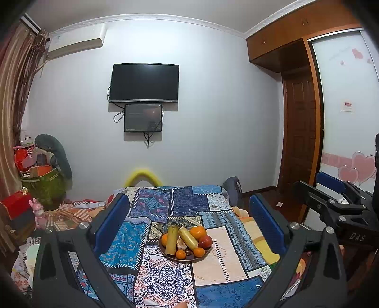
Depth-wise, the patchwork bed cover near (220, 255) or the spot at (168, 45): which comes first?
the patchwork bed cover near (220, 255)
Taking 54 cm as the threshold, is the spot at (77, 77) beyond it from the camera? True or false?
true
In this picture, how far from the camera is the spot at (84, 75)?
114.4 cm
